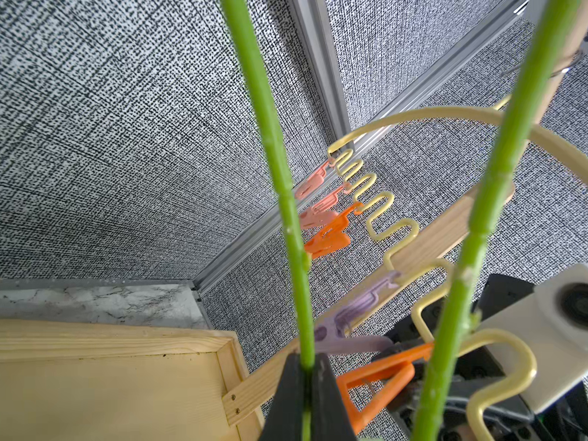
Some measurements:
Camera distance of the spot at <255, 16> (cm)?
It's about 27.3cm away.
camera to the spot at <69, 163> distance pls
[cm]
27.2cm.
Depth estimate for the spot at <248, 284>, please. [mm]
Estimated at 587mm.
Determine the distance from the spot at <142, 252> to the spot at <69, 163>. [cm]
Close to 19.1cm.
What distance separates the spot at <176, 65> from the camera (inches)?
Its depth is about 10.4in.
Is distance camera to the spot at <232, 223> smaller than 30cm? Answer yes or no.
No.
